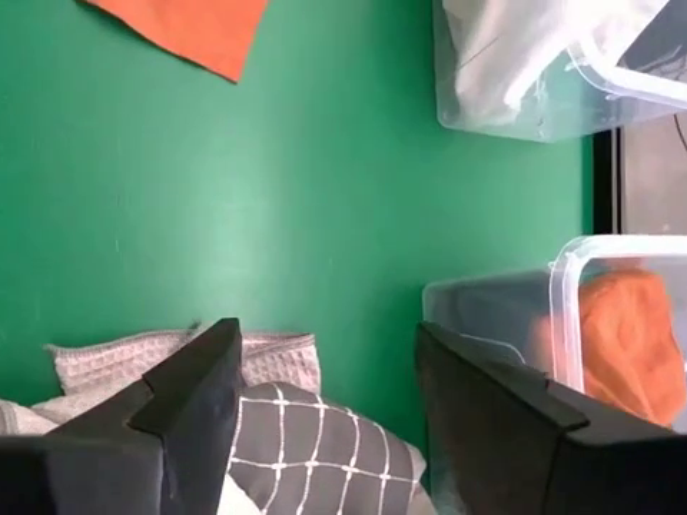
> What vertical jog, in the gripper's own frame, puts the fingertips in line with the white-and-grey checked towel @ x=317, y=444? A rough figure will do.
148 mm down.
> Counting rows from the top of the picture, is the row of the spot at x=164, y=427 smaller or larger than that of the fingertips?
Larger.
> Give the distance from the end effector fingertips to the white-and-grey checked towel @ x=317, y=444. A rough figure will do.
195 mm.
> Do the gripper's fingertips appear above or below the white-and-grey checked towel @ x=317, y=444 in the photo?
Above.
